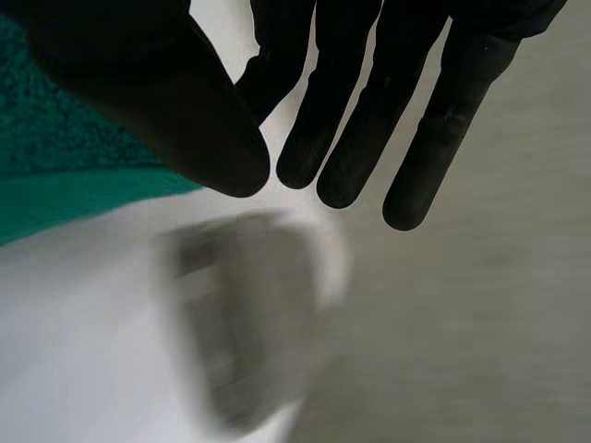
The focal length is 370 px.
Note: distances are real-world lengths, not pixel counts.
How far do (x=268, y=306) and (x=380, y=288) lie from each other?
0.443m

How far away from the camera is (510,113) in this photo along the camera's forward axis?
1.777 ft

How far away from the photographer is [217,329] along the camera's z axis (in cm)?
29.2

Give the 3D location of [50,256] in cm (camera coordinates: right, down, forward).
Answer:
(-15.8, 2.5, 23.5)

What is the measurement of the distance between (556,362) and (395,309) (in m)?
0.298

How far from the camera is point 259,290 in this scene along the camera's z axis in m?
0.323

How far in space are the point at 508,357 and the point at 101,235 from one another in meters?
0.739

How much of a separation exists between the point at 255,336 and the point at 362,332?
0.525 meters

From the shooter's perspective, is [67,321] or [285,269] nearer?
[67,321]

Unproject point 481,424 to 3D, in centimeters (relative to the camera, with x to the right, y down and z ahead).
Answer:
(40.1, 43.6, 76.3)

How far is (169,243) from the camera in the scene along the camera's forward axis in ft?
1.043

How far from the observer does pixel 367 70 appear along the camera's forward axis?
586mm

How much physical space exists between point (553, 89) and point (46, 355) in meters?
0.657

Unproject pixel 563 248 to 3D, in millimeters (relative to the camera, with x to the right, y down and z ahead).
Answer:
(443, 49, 588)

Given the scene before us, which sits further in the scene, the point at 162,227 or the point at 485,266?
the point at 485,266

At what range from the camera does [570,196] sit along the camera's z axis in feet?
1.828

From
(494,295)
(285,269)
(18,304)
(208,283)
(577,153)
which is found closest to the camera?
(18,304)

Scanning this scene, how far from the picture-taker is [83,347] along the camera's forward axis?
0.779 ft

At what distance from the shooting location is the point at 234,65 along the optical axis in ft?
1.833

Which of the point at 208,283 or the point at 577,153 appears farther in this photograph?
the point at 577,153

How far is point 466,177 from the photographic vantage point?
0.595 meters

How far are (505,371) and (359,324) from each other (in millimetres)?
290

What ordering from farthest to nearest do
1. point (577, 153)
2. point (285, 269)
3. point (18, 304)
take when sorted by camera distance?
1. point (577, 153)
2. point (285, 269)
3. point (18, 304)
